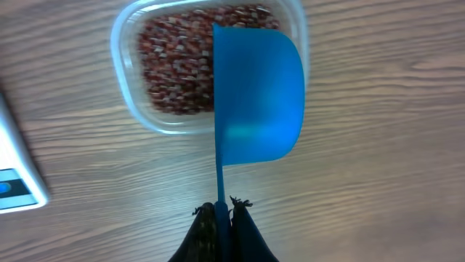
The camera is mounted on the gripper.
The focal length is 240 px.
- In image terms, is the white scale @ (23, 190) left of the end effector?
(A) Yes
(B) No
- (A)
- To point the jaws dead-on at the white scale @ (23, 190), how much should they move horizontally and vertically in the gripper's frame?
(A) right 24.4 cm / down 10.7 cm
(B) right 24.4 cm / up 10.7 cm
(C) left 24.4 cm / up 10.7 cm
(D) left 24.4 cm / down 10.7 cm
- (D)
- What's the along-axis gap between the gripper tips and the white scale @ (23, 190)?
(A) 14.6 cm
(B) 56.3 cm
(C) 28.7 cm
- (A)
